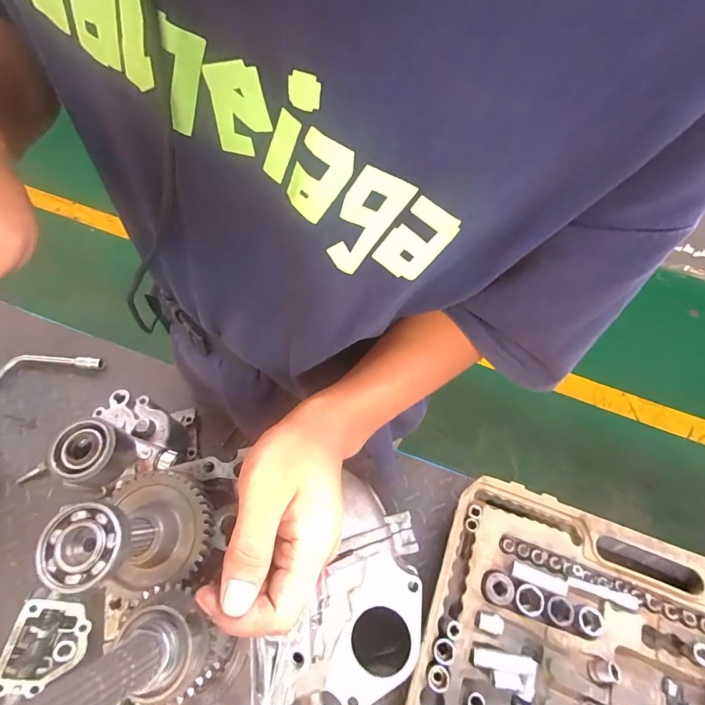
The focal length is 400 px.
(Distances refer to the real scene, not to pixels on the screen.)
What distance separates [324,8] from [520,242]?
0.506 ft

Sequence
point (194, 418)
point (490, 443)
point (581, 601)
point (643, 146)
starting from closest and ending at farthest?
1. point (643, 146)
2. point (581, 601)
3. point (194, 418)
4. point (490, 443)

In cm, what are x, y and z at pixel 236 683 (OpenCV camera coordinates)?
(-6.8, 19.3, 23.4)

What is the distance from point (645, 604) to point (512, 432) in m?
0.858

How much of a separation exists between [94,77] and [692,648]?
2.457 feet

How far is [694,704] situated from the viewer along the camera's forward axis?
43.8 centimetres

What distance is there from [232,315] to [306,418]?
0.119 metres

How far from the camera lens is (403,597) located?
44.3cm

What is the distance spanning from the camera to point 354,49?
16.1 cm

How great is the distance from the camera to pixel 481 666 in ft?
1.517

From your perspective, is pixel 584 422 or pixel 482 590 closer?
pixel 482 590

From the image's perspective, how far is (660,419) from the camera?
1308 mm

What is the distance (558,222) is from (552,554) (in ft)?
1.494

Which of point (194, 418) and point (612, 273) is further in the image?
point (194, 418)

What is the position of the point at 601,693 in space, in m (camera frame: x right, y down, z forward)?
(0.275, 0.376, 0.442)

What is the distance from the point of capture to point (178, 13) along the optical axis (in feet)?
0.543

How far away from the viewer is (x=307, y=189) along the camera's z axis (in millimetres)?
209

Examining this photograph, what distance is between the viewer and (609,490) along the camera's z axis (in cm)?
124.5

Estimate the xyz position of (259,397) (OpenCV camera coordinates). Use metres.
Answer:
(-0.094, 0.045, 0.407)

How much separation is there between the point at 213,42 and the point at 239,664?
326 mm

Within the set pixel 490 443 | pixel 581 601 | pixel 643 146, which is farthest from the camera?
pixel 490 443

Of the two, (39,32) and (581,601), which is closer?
(39,32)

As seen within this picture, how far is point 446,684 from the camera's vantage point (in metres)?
0.453
